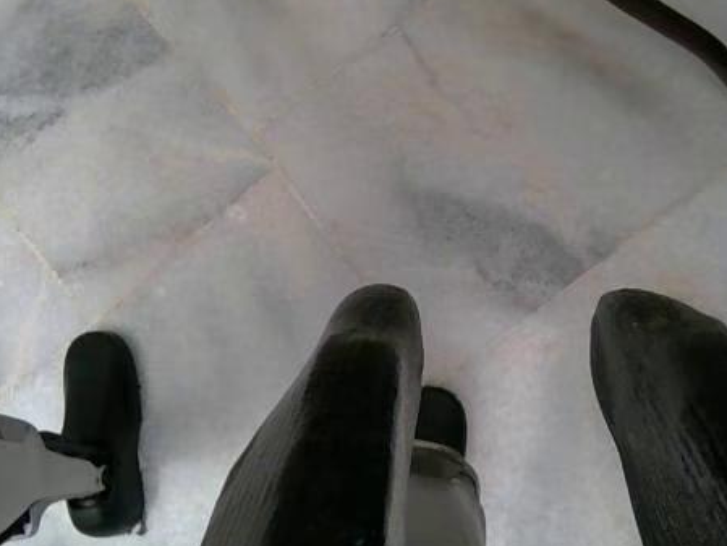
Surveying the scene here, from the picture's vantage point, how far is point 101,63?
0.725 meters

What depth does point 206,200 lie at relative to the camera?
0.691 metres

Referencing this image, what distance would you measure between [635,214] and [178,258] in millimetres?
467

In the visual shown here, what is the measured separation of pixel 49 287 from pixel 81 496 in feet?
0.807

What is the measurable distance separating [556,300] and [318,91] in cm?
32.7

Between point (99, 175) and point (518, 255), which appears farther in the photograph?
point (99, 175)

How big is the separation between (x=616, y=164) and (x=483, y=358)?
23.7 centimetres

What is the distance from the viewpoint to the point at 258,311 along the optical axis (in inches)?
26.41

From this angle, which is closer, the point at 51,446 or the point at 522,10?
the point at 51,446

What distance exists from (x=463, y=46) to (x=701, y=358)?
0.652 meters

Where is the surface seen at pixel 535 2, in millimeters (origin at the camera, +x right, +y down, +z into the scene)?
(180, -283, 662)

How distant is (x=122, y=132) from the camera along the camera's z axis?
0.712 m

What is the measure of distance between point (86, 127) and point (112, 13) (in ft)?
0.429

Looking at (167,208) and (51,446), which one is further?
(167,208)

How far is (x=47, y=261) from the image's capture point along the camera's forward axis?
0.709m

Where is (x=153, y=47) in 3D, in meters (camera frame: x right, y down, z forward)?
(-0.228, -0.245, 0.718)

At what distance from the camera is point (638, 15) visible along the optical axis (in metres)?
0.525

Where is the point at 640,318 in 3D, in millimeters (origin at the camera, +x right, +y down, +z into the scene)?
(36, 6, 83)

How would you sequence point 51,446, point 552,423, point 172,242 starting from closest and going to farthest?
point 51,446 → point 552,423 → point 172,242

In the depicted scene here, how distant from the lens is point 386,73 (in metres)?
0.678

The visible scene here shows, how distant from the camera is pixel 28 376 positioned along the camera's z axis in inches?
27.46

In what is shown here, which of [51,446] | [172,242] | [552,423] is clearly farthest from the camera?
[172,242]

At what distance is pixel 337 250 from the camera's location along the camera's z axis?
2.186 ft
